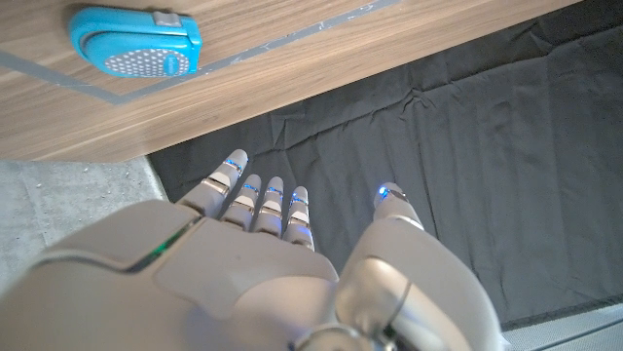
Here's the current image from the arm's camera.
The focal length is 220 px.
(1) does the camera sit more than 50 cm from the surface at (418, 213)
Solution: Yes
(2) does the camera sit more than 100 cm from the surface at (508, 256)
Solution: No
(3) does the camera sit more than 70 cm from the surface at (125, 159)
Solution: No
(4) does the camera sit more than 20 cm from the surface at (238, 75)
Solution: Yes
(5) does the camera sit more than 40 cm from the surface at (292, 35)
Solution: No
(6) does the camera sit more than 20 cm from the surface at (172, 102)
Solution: Yes
